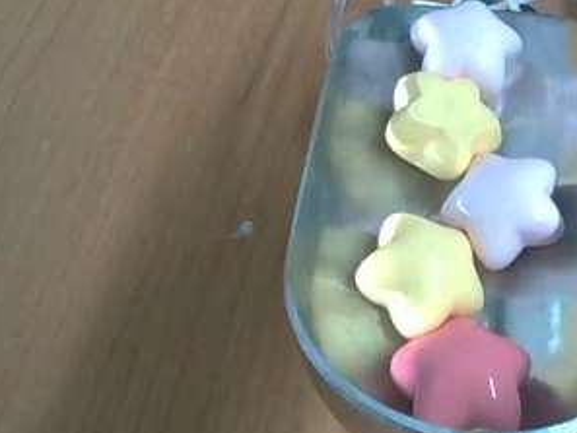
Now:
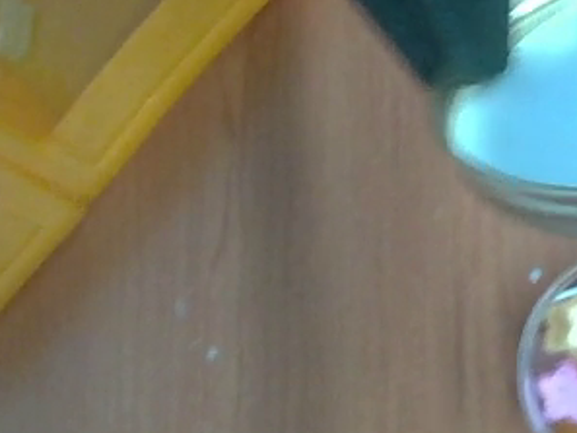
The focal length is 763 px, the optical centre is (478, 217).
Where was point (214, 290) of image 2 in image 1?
out of view
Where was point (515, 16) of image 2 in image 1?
moved
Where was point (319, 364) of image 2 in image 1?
[94, 2]
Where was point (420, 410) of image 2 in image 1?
[194, 88]
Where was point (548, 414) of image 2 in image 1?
hidden
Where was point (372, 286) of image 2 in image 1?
out of view
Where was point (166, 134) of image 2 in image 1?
out of view
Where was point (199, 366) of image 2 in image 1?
out of view
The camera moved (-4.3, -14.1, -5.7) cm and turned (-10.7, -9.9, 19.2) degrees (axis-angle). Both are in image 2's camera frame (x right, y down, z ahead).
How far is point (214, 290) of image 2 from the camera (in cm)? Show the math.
In image 1: out of view, so can't triangulate
Depth by eye: about 32.5 cm
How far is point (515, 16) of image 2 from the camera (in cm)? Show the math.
In image 1: it moved, so can't triangulate
Depth by eye: about 16.1 cm
